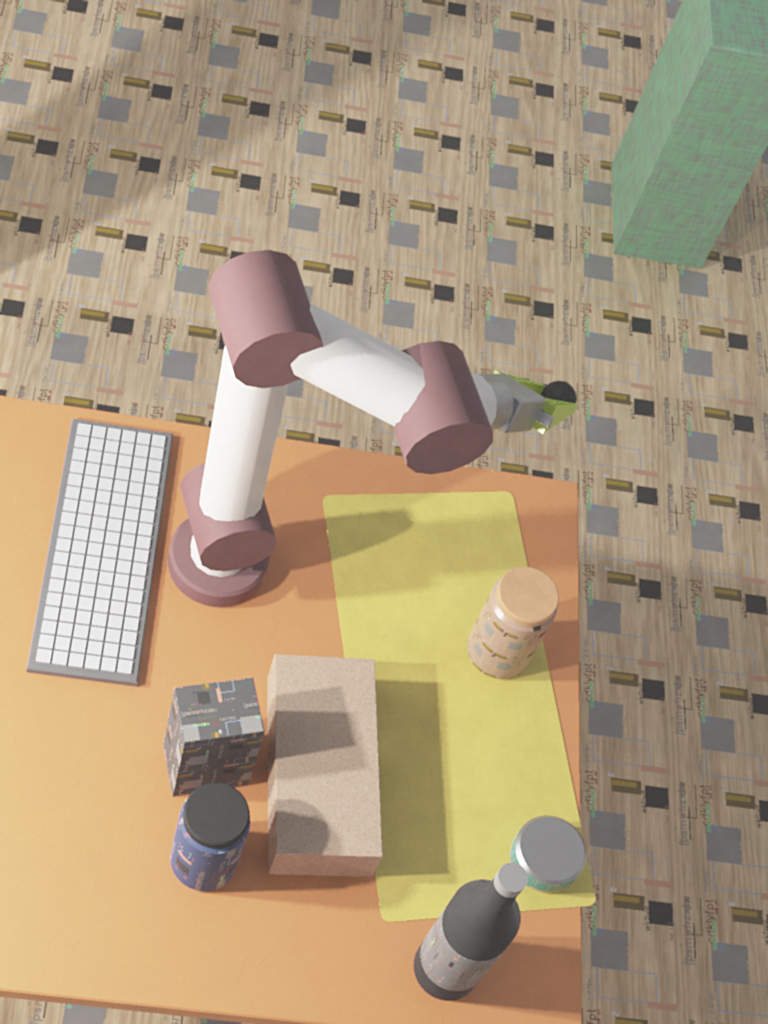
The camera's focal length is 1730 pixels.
Of the keyboard at (101, 554) and the jar at (210, 836), the one with the larger depth is the keyboard.
From the lens, pixel (47, 602) is about 6.8 feet away.
The range from the camera to the can at (549, 853) is 6.5 feet.
Along the camera's viewing axis, the box at (323, 767) is 6.4 feet out.
As far as I can tell, pixel (328, 882) is 6.4 feet from the camera.
Of pixel (180, 545) and pixel (234, 242), the one sitting further away is pixel (234, 242).
